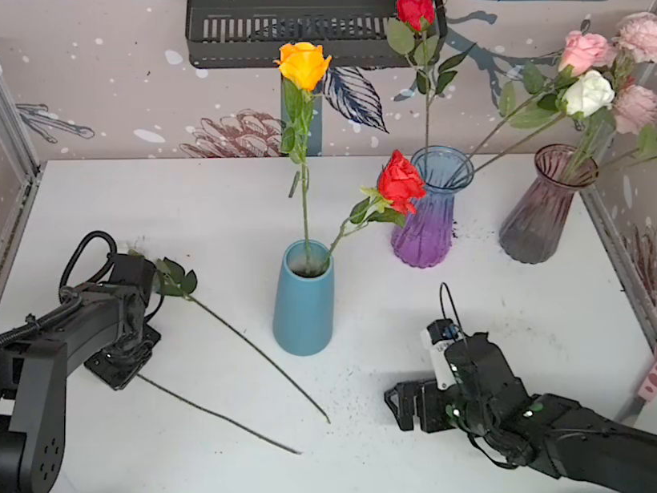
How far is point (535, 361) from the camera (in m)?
0.953
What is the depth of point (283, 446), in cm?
85.5
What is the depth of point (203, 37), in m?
0.963
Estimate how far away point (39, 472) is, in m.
0.474
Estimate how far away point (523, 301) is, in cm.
103.5
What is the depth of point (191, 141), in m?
1.260
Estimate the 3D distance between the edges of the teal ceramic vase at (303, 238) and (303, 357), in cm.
22.5
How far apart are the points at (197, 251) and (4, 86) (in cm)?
50.4
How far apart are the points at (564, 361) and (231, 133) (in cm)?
76.4
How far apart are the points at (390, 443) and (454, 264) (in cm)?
36.2
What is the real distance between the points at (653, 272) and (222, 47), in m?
0.871
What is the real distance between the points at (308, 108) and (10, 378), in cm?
47.5
